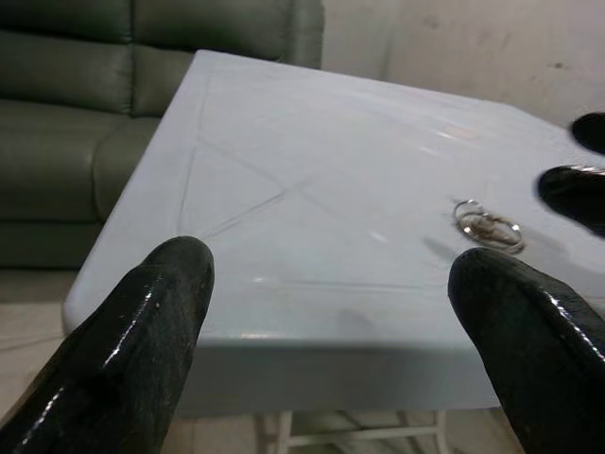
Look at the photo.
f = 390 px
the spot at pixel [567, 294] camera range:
0.07 metres
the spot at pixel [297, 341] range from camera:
0.15 metres
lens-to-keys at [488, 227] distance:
0.27 metres
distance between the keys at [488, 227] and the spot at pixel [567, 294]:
0.21 metres
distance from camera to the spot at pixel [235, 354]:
0.15 metres
